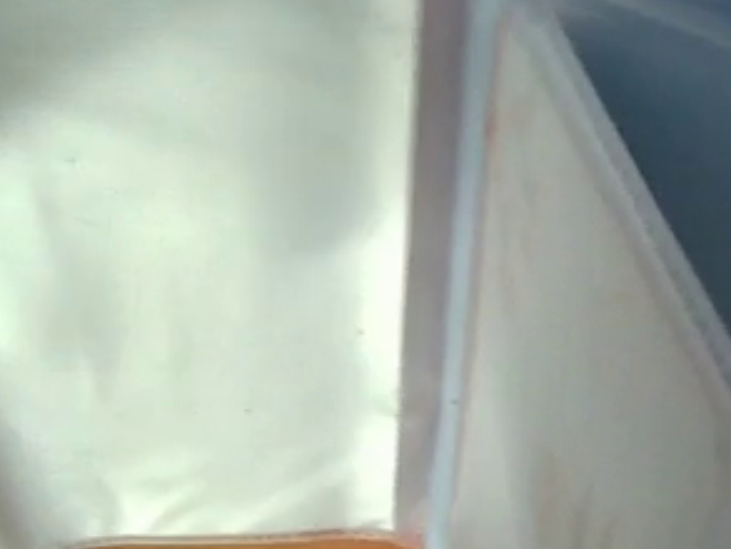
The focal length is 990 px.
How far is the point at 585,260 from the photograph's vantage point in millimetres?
77

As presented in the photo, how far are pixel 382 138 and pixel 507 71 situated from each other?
1.6cm

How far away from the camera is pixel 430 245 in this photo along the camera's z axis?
0.113 metres

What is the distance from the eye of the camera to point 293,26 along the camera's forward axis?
0.306 feet

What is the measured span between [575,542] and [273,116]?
0.050 meters

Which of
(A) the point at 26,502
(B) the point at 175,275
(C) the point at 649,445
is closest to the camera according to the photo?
(C) the point at 649,445

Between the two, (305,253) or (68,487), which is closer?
(305,253)

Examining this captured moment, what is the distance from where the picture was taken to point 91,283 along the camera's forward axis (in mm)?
109

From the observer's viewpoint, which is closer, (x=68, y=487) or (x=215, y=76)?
(x=215, y=76)

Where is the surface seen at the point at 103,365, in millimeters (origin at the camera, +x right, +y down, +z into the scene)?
(-31, 11, 118)

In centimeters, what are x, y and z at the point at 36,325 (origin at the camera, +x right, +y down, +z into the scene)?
(-3.7, 0.6, 11.2)

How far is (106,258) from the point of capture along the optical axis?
0.351 feet

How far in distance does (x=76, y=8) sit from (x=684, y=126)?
54mm

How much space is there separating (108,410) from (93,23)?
5.2 cm

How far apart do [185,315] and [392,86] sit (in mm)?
36

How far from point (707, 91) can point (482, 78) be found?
0.073 feet

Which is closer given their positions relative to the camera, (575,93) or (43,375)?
(575,93)

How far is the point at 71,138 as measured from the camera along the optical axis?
0.317 ft

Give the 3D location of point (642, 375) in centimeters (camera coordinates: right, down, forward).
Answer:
(2.0, 0.7, 6.9)

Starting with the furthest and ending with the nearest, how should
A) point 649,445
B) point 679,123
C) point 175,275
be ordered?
point 175,275, point 679,123, point 649,445

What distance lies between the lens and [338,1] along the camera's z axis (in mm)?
92

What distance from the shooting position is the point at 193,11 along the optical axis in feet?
0.296

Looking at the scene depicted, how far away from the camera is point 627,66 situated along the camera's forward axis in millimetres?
89
